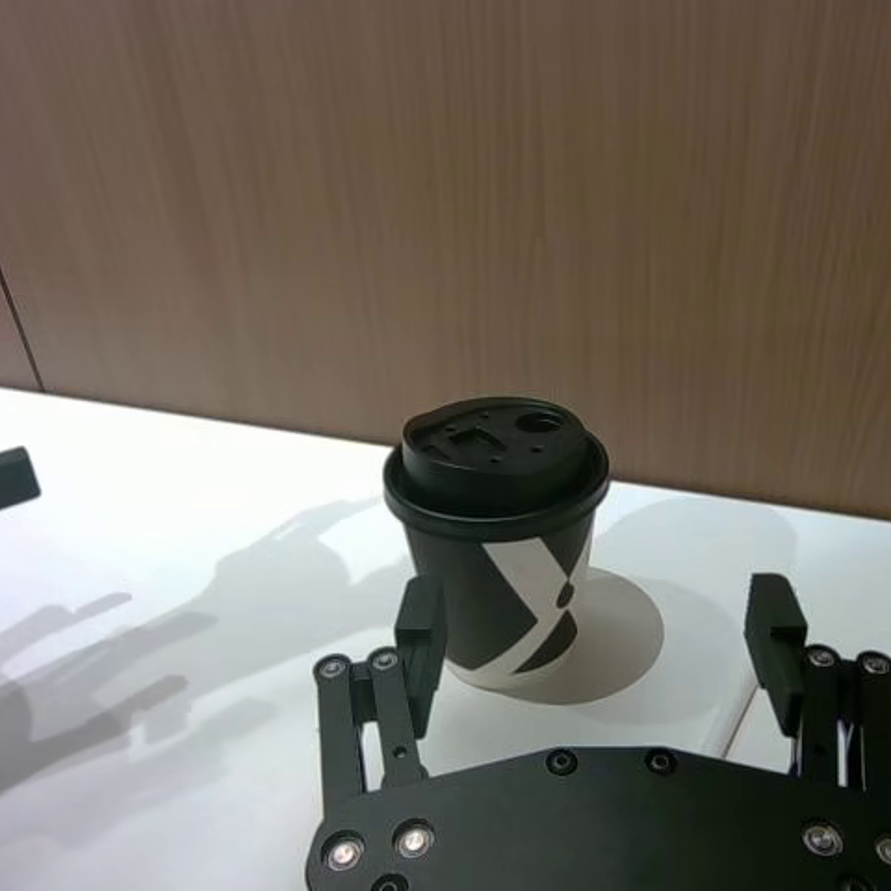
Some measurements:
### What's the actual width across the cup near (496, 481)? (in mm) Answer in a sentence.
For the cup near (496, 481), the width is 77 millimeters.

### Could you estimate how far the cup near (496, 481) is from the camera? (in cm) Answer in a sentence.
From where the picture was taken, the cup near (496, 481) is about 26.0 centimeters away.

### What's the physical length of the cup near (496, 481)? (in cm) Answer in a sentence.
At full length, the cup near (496, 481) measures close to 11.8 centimeters.

